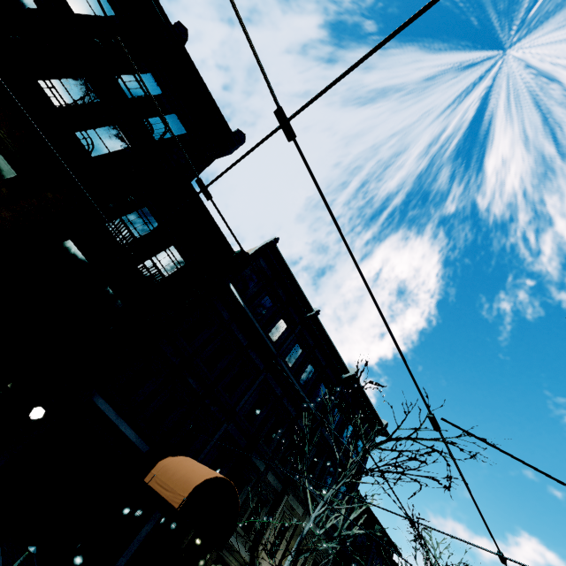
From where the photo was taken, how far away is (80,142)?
9422 millimetres

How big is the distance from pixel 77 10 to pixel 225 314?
13337mm

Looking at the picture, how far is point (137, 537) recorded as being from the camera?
9.50 metres

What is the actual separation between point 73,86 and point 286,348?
14372mm

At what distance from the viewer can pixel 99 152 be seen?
10547 millimetres

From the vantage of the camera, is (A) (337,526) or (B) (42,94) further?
(A) (337,526)

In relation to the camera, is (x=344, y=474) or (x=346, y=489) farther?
(x=346, y=489)

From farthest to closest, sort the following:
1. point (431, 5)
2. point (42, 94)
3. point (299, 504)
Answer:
point (299, 504), point (42, 94), point (431, 5)

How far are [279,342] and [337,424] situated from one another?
661 cm

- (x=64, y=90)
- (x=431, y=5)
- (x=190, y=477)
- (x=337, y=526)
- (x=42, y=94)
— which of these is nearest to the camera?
(x=431, y=5)

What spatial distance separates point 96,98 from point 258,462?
16.2m

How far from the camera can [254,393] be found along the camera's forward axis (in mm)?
13945

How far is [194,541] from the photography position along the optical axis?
35.4 ft

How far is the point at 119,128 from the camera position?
11.2 meters

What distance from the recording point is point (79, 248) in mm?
9523

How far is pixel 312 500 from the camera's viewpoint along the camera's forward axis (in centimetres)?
1453

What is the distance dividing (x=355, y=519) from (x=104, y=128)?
24318 millimetres

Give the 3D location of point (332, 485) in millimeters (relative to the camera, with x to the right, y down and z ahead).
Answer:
(2805, 11548, 16172)

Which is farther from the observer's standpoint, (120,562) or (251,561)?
(251,561)

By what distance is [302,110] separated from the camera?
7.06ft

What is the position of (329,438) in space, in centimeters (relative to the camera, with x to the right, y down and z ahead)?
(271, 906, 1652)

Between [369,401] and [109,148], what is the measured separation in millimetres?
19841

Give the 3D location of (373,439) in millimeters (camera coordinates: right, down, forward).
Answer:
(6251, 10825, 19516)
